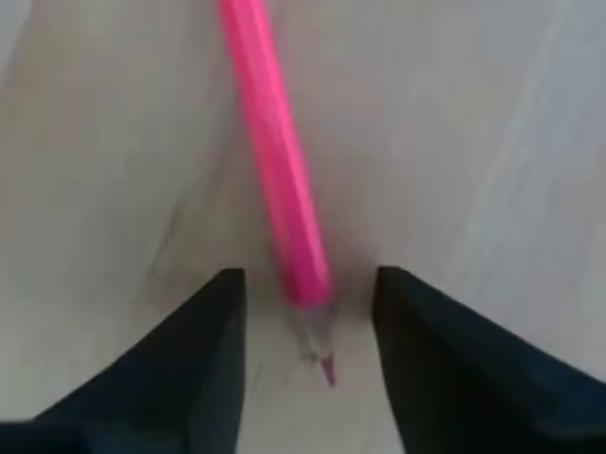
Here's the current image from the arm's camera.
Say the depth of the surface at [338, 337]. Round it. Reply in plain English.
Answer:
The surface at [338, 337] is at a depth of 11cm.
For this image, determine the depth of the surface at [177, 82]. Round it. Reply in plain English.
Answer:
In this image, the depth of the surface at [177, 82] is roughly 10cm.
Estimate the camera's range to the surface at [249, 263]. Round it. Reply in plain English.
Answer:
The camera's distance to the surface at [249, 263] comes out to 10cm.
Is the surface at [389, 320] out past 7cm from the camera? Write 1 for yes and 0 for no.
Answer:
1
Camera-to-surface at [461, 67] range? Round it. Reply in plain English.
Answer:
The depth of the surface at [461, 67] is 10cm.
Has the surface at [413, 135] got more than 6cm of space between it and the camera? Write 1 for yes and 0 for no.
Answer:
1
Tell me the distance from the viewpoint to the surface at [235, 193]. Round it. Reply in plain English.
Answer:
From the viewpoint of this photo, the surface at [235, 193] is 10cm away.
